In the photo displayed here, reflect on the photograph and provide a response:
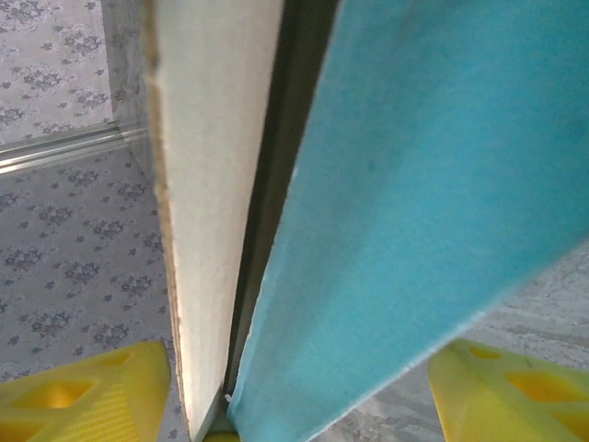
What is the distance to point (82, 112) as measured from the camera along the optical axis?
0.64m

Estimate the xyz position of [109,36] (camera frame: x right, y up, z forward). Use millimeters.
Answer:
(-274, 273, 524)

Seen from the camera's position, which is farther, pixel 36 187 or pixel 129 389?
pixel 36 187

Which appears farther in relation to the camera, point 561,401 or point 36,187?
point 36,187

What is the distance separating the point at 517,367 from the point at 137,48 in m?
0.52

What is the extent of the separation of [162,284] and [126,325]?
3.38 inches

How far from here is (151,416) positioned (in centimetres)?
8.4

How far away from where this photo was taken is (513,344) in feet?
0.61

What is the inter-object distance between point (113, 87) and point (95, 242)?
0.878ft

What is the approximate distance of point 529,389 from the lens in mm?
72

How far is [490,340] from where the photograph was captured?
19.6 centimetres

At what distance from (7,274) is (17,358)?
131 mm

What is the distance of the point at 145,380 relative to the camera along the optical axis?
81 mm

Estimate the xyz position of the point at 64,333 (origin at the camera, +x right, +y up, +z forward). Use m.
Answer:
(-0.349, -0.170, 0.537)

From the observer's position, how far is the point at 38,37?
494 mm

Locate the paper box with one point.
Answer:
(433, 166)

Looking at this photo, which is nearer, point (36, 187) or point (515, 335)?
point (515, 335)

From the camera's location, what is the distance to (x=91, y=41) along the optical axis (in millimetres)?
539
